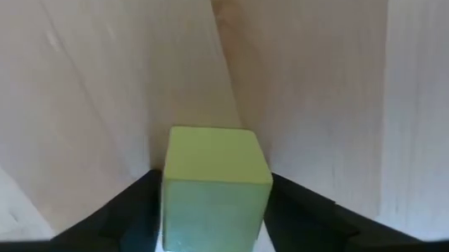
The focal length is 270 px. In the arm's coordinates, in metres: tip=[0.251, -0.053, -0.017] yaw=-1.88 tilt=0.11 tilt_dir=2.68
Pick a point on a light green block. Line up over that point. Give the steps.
Light green block: at (214, 189)
Where the gripper would land: (211, 184)
Offset right in the image ≈ -0.002 m
Offset up in the image ≈ 0.017 m
Image right, in the arm's axes = (cos(yaw), sin(yaw)) = (cos(-1.88), sin(-1.88)) = (-0.304, -0.953)
Image up, in the arm's axes = (-sin(yaw), cos(yaw)) = (0.953, -0.304)
Move = offset right * image right + offset up * image up = -0.002 * (-0.304, -0.953) + 0.017 * (0.953, -0.304) = (0.017, -0.003) m
Target = tip + move = (0.251, -0.053) + (0.017, -0.003) = (0.268, -0.056) m
Length of the move = sqrt(0.017^2 + (-0.003)^2) = 0.017 m
Lined up before moving (within 0.02 m)? 0.017 < 0.02, so yes
